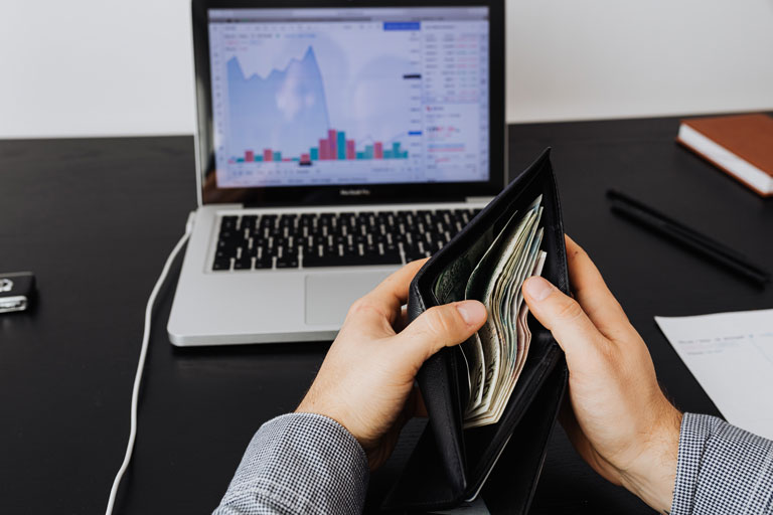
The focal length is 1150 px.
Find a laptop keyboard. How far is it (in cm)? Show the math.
Location: (333, 237)
Opposite edges: (216, 247), (478, 211)
Span in the image = sqrt((478 - 216)^2 + (247 - 211)^2) = 264 px
True span: about 22.3 cm
Depth = focal length * true span / span in the image = 1150 * 22.3 / 264 = 97.1 cm
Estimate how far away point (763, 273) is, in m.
0.937
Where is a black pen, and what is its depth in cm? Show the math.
Location: (685, 237)
Opposite edges: (607, 195), (768, 280)
Span in the image = sqrt((768 - 607)^2 + (280 - 195)^2) = 182 px
True span: about 15.7 cm
Depth = focal length * true span / span in the image = 1150 * 15.7 / 182 = 99.2 cm
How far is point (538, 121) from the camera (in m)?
1.260
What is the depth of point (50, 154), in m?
1.154
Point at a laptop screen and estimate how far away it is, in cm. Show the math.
Location: (350, 96)
Opposite edges: (211, 96), (489, 94)
Span in the image = sqrt((489 - 211)^2 + (96 - 94)^2) = 278 px
True span: about 24.5 cm
Depth = focal length * true span / span in the image = 1150 * 24.5 / 278 = 101.3 cm
